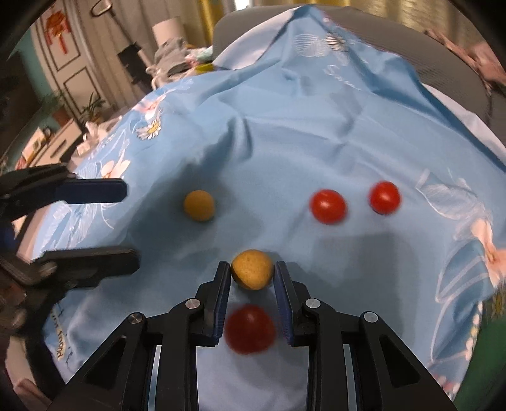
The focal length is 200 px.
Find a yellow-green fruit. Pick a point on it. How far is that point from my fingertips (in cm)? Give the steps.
Where the fingertips would meet: at (253, 270), depth ≈ 12.9 cm
Yellow-green fruit: at (252, 267), depth ≈ 11.0 cm
Forward = object depth - fingertip depth = 11.0 - 12.9 = -1.9 cm
Right of the fingertips ≈ -0.1 cm
Down from the fingertips ≈ -0.7 cm
Straight-line distance = sqrt(forward^2 + right^2 + down^2) = sqrt((-1.9)^2 + (-0.1)^2 + (-0.7)^2) = 2.0 cm
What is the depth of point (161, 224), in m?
0.147
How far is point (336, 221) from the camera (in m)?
0.138
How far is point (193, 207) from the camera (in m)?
0.150
